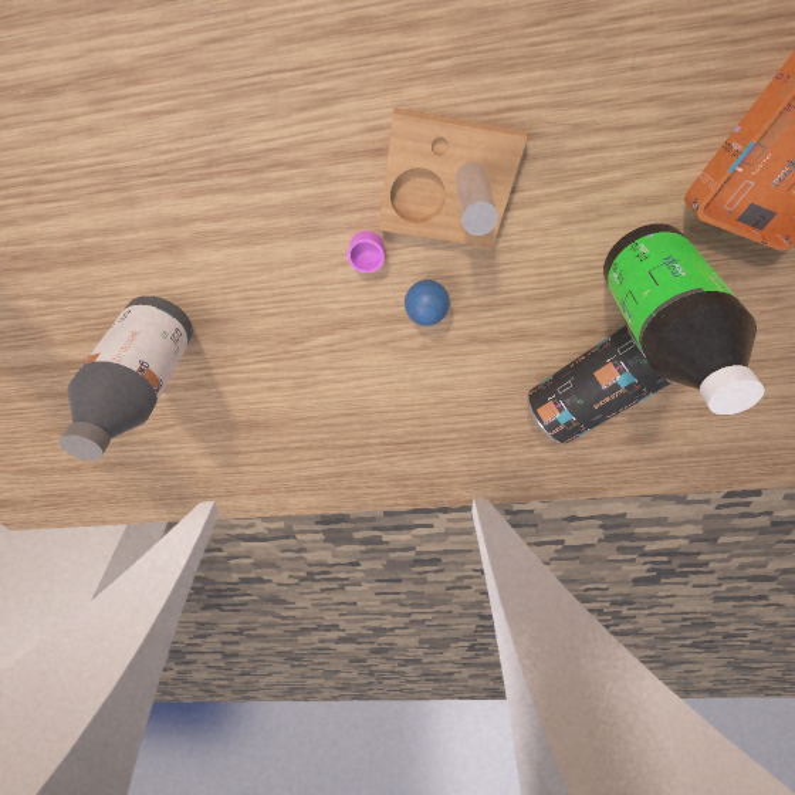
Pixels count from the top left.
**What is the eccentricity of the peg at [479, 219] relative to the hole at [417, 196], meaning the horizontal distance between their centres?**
4.0 cm.

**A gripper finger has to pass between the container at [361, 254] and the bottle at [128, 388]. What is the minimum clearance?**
17.6 cm.

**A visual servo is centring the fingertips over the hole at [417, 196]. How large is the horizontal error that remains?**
5.3 cm.

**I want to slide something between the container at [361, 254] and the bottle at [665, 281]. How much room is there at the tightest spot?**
18.8 cm.

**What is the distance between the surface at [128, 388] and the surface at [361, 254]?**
21.6 cm.

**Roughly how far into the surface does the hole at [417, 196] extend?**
0.9 cm.

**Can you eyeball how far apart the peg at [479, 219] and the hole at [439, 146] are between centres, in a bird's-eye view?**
3.2 cm.

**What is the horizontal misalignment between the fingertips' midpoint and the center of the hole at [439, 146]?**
3.7 cm.

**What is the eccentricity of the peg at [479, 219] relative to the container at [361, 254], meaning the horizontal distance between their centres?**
10.2 cm.

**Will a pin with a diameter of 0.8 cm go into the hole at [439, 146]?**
Yes.

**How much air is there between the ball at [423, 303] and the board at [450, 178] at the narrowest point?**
3.7 cm.

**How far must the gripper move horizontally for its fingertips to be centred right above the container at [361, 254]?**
10.0 cm.

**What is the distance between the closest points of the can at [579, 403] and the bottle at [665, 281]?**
1.8 cm.

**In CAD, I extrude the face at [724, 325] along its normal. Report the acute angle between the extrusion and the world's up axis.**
58°.

